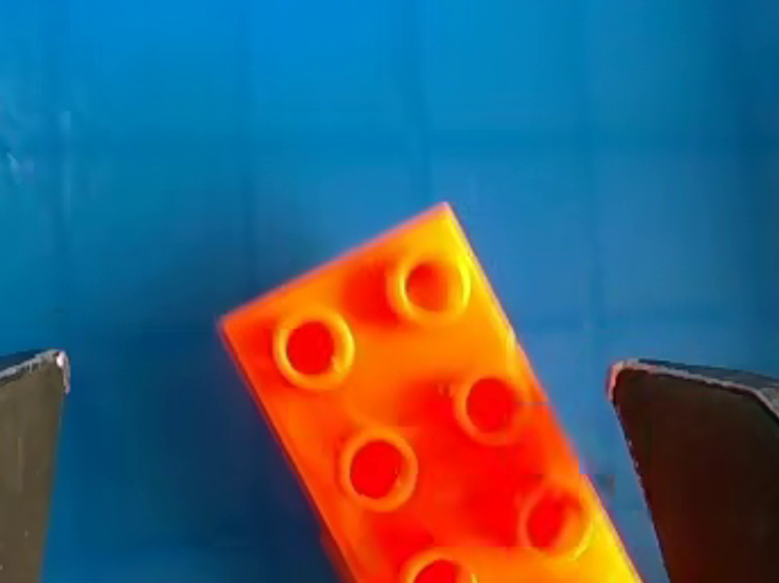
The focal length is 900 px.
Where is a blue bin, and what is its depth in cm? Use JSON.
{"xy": [214, 48], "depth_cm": 13.3}
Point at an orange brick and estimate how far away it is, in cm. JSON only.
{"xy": [387, 370], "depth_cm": 11.0}
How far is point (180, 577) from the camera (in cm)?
12.3
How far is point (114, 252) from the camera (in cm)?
13.0
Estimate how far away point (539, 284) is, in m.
0.138
